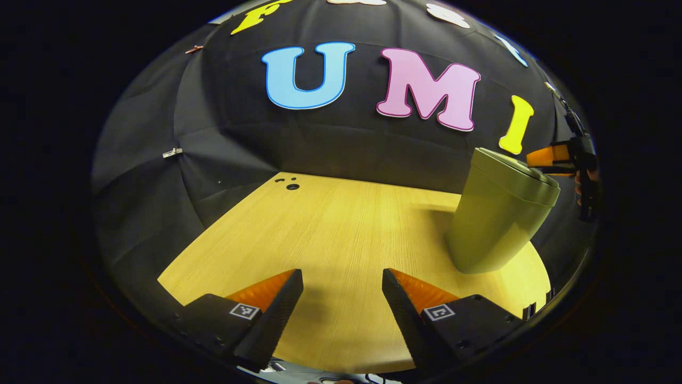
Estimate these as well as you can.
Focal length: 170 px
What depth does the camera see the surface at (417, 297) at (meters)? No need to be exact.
0.09
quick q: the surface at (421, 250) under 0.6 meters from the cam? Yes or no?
Yes
